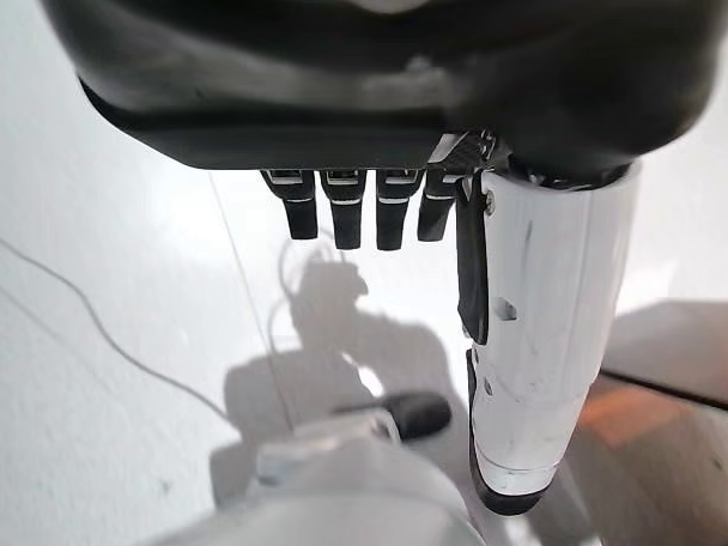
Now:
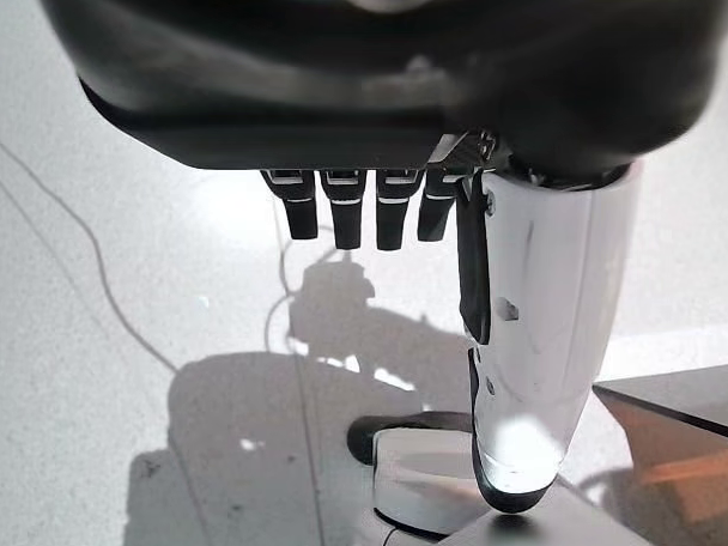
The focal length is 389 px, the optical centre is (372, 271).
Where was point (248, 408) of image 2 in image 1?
[240, 419]
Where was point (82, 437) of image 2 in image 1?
[100, 470]
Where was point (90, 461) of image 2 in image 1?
[111, 488]
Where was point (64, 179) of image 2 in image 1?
[36, 248]
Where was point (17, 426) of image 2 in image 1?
[41, 472]
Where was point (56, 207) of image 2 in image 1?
[35, 275]
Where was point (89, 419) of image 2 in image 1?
[103, 454]
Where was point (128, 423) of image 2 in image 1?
[138, 450]
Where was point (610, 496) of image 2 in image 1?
hidden
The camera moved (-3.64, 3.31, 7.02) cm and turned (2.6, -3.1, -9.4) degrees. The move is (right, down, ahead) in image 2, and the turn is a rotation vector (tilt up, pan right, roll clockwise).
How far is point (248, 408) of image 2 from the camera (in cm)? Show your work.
Same point in image 1: (240, 419)
Lens distortion: small
With the camera's turn undone = (240, 419) rotated by (-2.6, 3.1, 9.4) degrees = (237, 415)
Disparity in x = 237 - 248 = -11 px
Pixels from centre = 237 - 372 = -135 px
Depth = (focal length * move right - pixels from centre * move ahead) / disparity = (389 * (-3.64) - (-135) * 7.02) / (-11) = (-1415.96 - (-947.7)) / (-11) = -468.26 / (-11) = 42.6 cm
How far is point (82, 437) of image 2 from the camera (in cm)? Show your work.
Same point in image 1: (100, 470)
Lens distortion: small
With the camera's turn undone = (100, 470) rotated by (-2.6, 3.1, 9.4) degrees = (95, 440)
Disparity in x = 95 - 82 = 13 px
Pixels from centre = 95 - 372 = -277 px
Depth = (focal length * move right - pixels from centre * move ahead) / disparity = (389 * (-3.64) - (-277) * 7.02) / 13 = (-1415.96 - (-1944.54)) / 13 = 528.58 / 13 = 40.7 cm
